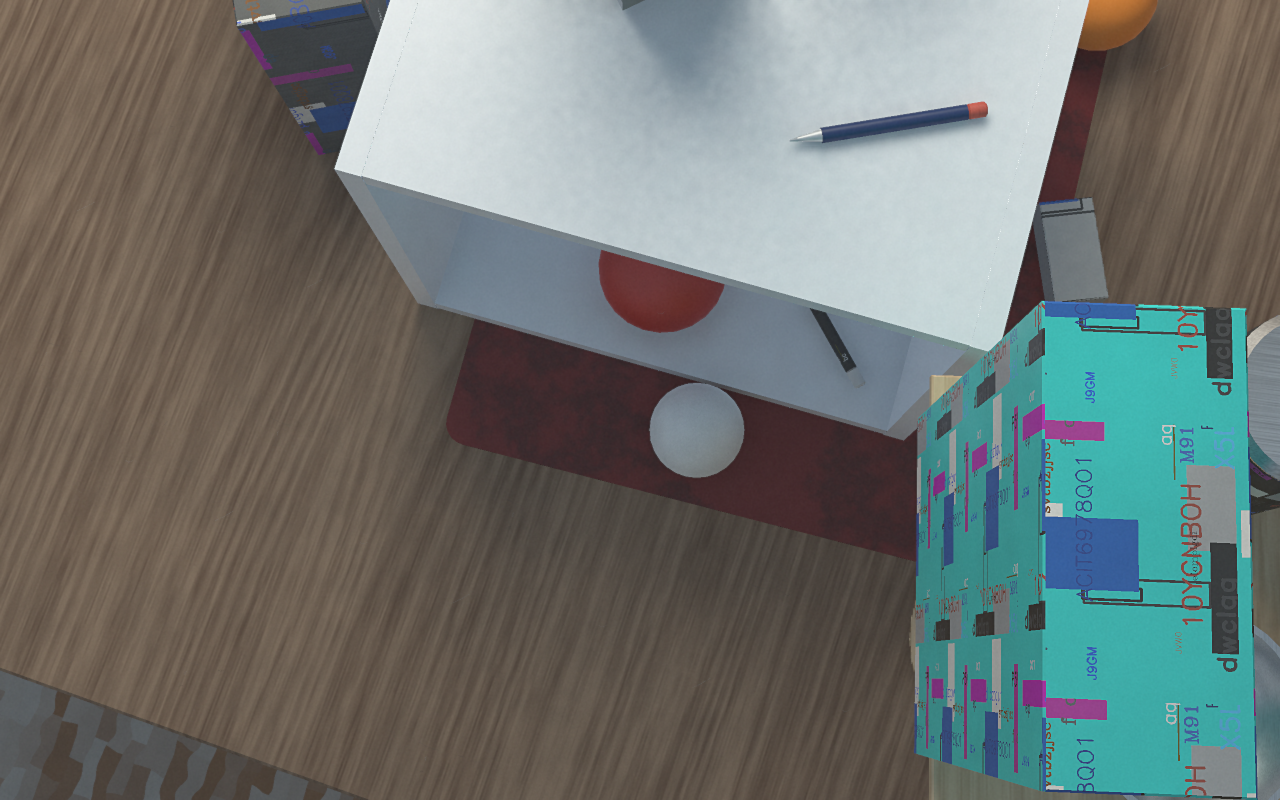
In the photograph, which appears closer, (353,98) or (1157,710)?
(1157,710)

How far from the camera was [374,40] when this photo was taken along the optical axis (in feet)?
2.958

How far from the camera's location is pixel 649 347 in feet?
3.370

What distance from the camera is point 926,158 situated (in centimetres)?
76.8

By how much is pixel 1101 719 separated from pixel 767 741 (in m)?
0.522

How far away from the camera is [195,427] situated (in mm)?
1035

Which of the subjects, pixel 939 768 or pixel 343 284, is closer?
pixel 939 768

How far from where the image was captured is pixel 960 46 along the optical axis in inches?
30.59

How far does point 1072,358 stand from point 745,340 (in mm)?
520

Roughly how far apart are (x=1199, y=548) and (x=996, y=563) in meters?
0.083

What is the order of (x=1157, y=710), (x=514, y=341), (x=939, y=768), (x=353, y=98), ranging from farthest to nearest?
1. (x=514, y=341)
2. (x=353, y=98)
3. (x=939, y=768)
4. (x=1157, y=710)

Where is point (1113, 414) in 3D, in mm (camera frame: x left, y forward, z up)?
(-148, 510, -5)

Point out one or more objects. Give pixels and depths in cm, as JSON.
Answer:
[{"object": "pen", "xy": [896, 123], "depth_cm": 76.3}]

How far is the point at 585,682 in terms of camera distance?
39.65 inches

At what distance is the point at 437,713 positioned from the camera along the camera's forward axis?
3.295 feet

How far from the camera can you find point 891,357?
3.364ft

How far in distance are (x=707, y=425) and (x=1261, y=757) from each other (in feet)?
1.224

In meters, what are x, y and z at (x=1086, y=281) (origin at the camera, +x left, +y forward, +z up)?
(-0.279, 1.022, 0.074)
